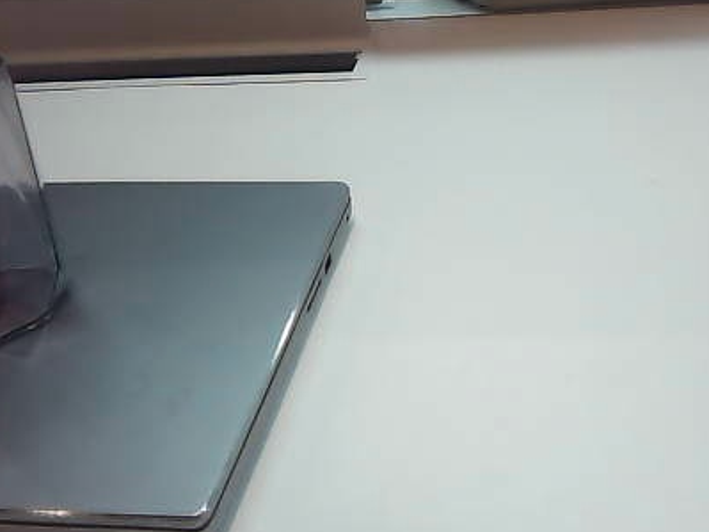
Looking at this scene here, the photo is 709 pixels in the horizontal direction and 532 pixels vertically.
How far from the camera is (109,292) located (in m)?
0.377

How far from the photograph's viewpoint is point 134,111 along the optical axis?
2.052 feet

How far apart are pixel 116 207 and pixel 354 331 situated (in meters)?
0.163

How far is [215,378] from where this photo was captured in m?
0.316

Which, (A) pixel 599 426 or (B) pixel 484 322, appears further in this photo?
(B) pixel 484 322

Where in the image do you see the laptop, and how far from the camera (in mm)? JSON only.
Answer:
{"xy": [137, 362], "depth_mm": 330}

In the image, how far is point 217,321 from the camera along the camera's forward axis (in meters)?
0.347

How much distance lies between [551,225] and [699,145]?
0.435 ft

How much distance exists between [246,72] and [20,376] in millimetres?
402

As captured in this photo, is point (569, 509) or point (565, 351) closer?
point (569, 509)

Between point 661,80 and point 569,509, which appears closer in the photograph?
point 569,509

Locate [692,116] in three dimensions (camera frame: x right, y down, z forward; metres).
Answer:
(0.220, -0.098, 0.510)

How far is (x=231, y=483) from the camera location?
278 millimetres

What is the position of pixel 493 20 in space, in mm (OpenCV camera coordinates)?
(126, -222, 729)

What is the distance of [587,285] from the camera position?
0.367 meters

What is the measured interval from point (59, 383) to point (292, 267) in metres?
0.108

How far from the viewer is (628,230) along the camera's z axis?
1.324 ft

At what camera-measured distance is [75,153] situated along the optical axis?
0.567m
